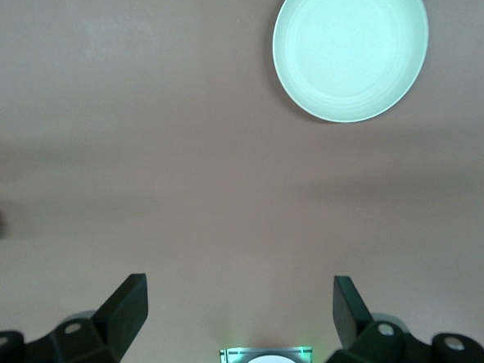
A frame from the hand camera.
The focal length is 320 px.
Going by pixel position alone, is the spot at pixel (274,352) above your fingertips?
no
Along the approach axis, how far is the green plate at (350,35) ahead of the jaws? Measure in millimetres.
340
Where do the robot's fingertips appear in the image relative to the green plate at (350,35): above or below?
below
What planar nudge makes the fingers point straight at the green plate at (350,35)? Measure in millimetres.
144 to the right / 222 up
